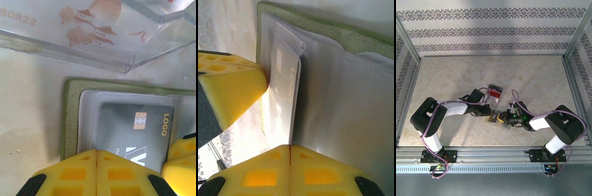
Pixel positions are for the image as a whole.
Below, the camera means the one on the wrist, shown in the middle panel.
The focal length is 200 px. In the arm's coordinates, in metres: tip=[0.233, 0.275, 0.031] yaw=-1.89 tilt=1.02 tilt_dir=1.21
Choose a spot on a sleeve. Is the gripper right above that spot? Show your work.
Sleeve: pixel (371, 108)
Where the gripper would land: (318, 142)
Offset right in the picture ~ 0.024 m
Offset up in the picture ~ 0.032 m
Picture right, in the arm's axes = (cos(yaw), sin(yaw)) = (cos(-1.89), sin(-1.89)) = (-0.314, -0.949)
Picture up, in the arm's axes = (-sin(yaw), cos(yaw)) = (0.949, -0.314)
Move = offset right * picture right + offset up * picture up = 0.024 * (-0.314, -0.949) + 0.032 * (0.949, -0.314) = (0.023, -0.033) m
Target = tip + move = (0.233, 0.275) + (0.023, -0.033) = (0.256, 0.242) m
Length of the move = sqrt(0.023**2 + (-0.033)**2) = 0.040 m
Lined up (within 0.02 m)? 0.040 >= 0.02, so no
